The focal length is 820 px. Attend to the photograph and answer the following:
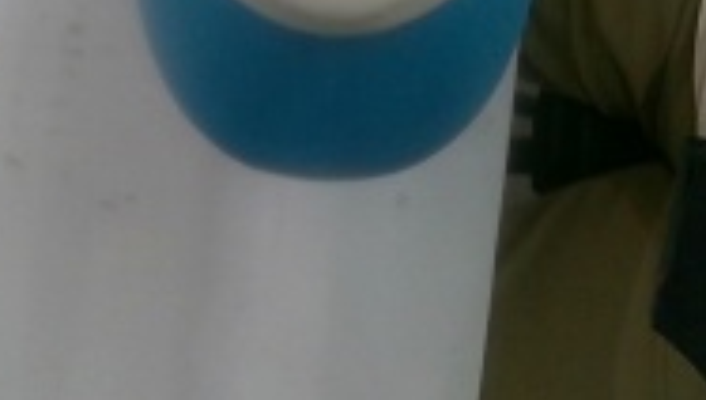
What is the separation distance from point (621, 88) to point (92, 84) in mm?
331

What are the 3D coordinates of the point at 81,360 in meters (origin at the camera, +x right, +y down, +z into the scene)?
(-0.116, 0.069, 0.344)

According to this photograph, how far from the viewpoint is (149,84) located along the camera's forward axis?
1.106 ft

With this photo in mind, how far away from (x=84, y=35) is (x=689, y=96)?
337mm

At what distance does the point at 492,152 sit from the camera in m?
0.354

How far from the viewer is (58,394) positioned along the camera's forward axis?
34.5 centimetres

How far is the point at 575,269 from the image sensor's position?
1.690ft

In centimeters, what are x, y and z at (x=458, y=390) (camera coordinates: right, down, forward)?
(4.1, 7.7, 36.2)

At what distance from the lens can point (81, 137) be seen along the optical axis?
336mm

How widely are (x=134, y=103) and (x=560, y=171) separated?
0.332m

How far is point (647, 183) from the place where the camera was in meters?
0.537

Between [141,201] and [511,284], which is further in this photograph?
[511,284]

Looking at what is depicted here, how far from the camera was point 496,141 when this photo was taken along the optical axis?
353mm

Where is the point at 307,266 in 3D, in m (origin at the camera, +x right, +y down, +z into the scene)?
(-0.020, 0.027, 0.350)

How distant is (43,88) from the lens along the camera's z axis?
33.2 centimetres

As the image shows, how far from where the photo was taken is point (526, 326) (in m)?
0.512

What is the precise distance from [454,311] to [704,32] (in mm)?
232

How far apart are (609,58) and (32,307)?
357 millimetres

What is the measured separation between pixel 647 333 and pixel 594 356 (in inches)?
1.21
